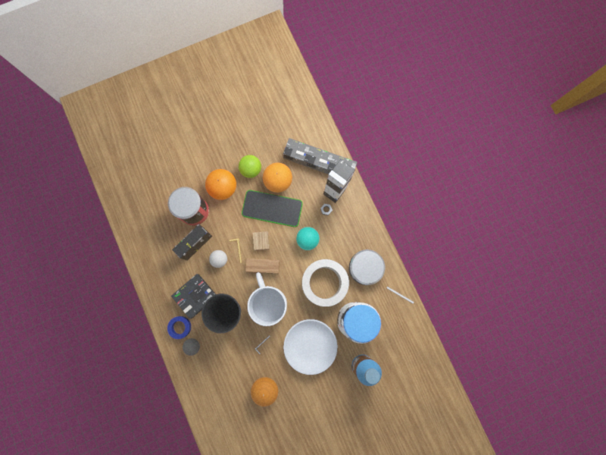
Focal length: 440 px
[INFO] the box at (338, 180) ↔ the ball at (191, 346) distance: 1.7 feet
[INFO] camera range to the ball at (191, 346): 3.4 feet
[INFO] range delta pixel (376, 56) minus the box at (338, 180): 3.0 feet
